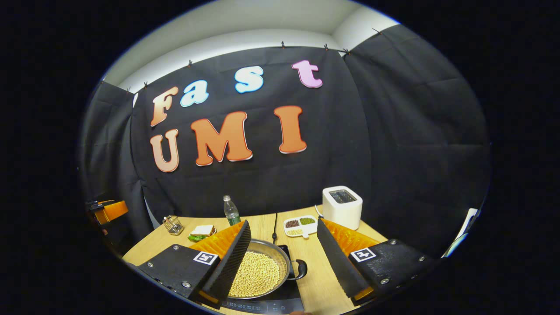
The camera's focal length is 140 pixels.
What is the depth value of pixel [186, 147]?
Answer: ~77.9cm
At what distance from the camera does the white toaster at [342, 206] appear?
Answer: ~44.4cm
In this picture, how far from the camera is pixel [200, 191]?
Answer: ~82.7cm
Guess how far pixel [245, 66] is from the lens.
Answer: ~75.6cm
Distance from camera to pixel [215, 206]: does it exceed 120cm?
Answer: Nope
